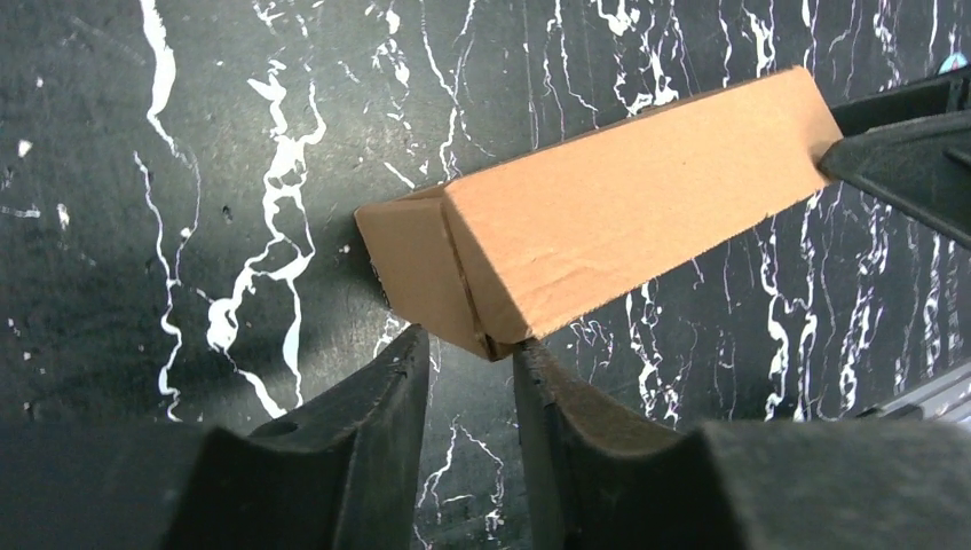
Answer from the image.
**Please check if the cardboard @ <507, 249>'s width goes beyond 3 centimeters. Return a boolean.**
true

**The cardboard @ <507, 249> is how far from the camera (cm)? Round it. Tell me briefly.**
The cardboard @ <507, 249> lies at roughly 14 centimeters from the camera.

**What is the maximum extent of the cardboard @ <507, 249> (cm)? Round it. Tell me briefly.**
The estimated length of the cardboard @ <507, 249> is 18 centimeters.

